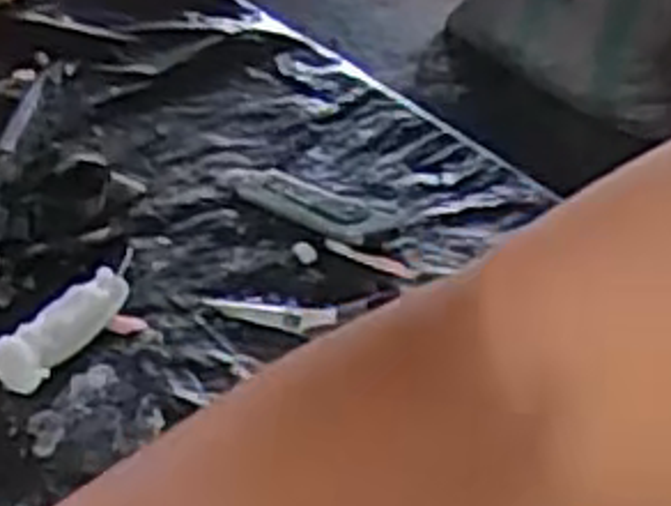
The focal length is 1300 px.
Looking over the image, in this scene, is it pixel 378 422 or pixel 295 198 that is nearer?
pixel 378 422

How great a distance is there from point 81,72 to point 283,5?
157.9cm

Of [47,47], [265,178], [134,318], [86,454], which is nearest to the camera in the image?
[86,454]

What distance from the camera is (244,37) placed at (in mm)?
985

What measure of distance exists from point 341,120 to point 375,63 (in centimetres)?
144.3

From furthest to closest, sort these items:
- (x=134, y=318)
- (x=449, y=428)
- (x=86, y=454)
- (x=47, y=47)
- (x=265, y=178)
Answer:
(x=47, y=47), (x=265, y=178), (x=134, y=318), (x=86, y=454), (x=449, y=428)

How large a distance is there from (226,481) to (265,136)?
22.91 inches

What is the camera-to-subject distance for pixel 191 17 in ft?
3.369

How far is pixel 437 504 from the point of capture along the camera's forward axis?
33.2cm

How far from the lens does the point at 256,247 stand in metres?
0.804

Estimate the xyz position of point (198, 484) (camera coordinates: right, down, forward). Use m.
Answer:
(-0.036, 0.060, 0.335)

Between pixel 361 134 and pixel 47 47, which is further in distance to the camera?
pixel 47 47

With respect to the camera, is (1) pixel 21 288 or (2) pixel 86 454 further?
(1) pixel 21 288

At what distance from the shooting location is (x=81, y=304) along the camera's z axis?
0.749 meters

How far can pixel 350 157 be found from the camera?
87.4 cm

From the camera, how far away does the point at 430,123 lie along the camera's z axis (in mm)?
881

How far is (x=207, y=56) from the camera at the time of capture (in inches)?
38.44

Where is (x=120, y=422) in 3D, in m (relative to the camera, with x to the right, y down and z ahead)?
(-0.115, 0.090, 0.690)

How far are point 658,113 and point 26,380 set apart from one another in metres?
1.634

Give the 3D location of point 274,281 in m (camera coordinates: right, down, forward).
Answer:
(-0.036, 0.017, 0.774)

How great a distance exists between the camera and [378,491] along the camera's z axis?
1.093ft

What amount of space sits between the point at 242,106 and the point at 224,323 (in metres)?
0.227

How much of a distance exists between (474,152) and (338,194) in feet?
0.309
